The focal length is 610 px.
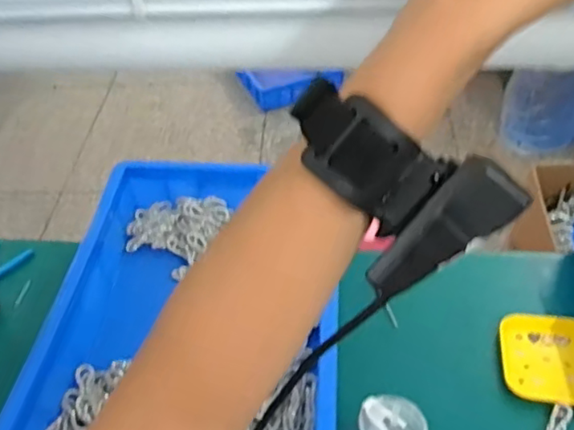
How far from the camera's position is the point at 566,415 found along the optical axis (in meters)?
0.780

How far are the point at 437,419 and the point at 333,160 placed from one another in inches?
26.54

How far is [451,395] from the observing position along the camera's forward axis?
833 millimetres

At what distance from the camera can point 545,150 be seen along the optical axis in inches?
81.04

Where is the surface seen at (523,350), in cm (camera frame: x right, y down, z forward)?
(32.3, 19.0, 85.4)

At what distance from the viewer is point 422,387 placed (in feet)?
2.768

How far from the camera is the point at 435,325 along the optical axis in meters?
0.899

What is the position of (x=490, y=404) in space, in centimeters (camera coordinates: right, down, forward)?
(26.8, 25.5, 81.7)

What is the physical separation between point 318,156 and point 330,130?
0.035 ft

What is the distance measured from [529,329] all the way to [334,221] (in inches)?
28.53

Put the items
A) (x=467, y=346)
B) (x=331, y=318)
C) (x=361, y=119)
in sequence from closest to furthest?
(x=361, y=119) < (x=331, y=318) < (x=467, y=346)

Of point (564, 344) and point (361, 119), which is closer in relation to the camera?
point (361, 119)

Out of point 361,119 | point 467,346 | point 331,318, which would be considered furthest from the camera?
point 467,346

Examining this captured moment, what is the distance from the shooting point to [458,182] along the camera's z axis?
246 mm

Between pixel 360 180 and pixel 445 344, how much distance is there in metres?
0.697

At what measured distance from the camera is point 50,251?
103.5 centimetres

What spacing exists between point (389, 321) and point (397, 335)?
2.4 centimetres

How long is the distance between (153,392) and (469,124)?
6.883 ft

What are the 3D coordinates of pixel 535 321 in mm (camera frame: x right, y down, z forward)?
(349, 154, 885)

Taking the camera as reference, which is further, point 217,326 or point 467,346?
point 467,346

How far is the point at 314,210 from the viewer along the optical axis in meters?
0.242

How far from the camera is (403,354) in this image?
0.877m
